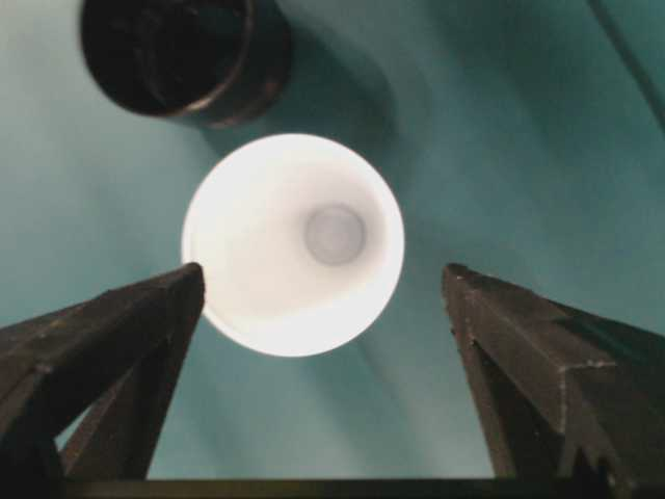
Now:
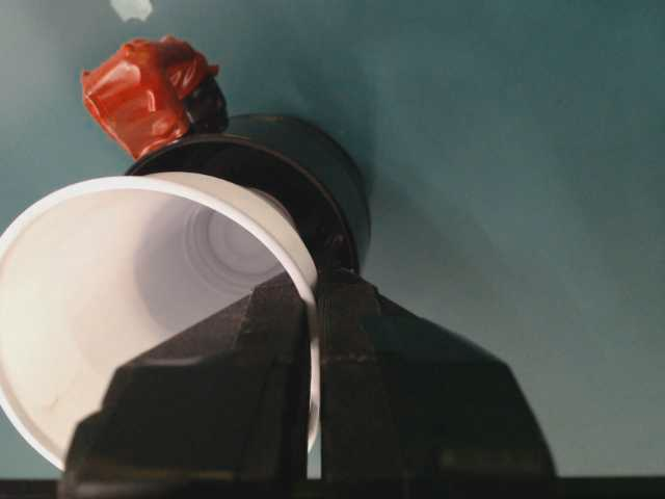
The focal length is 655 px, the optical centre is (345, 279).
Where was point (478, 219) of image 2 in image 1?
[372, 50]
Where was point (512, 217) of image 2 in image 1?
[399, 47]
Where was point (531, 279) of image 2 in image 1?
[417, 99]
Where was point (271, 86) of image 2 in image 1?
out of view
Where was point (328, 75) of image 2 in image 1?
out of view
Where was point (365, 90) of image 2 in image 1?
out of view
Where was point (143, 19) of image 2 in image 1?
out of view
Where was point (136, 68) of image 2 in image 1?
out of view
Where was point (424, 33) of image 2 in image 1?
out of view
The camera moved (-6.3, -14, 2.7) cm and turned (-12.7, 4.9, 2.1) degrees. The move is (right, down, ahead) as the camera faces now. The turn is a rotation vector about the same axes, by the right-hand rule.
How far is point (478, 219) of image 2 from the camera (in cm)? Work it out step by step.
Match in image 1: (372, 50)
Lens distortion: small
Without the rotation = (372, 50) rotated by (12.7, -4.9, -2.1) degrees = (303, -130)
Parallax in y = -130 - 219 = -349 px
Pixels from centre = -130 - 279 = -409 px
Depth = (focal length × move down - pixels from centre × move ahead) / parallax = (655 × (-14) - (-409) × 2.7) / (-349) = (-9170 - (-1104.3)) / (-349) = -8065.7 / (-349) = 23.1 cm
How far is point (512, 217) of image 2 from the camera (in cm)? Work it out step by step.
Match in image 1: (399, 47)
Lens distortion: small
Without the rotation = (399, 47) rotated by (12.7, -4.9, -2.1) degrees = (333, -134)
Parallax in y = -134 - 217 = -351 px
Pixels from centre = -134 - 279 = -413 px
Depth = (focal length × move down - pixels from centre × move ahead) / parallax = (655 × (-14) - (-413) × 2.7) / (-351) = (-9170 - (-1115.1)) / (-351) = -8054.9 / (-351) = 22.9 cm
